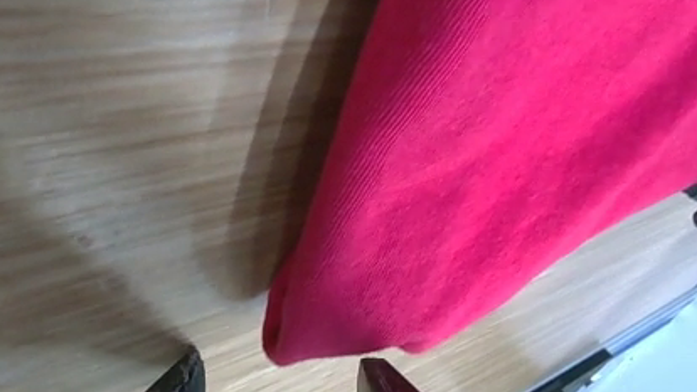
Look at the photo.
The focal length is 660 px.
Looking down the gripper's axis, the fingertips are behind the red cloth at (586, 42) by 2.5 centimeters.
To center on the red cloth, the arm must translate right.
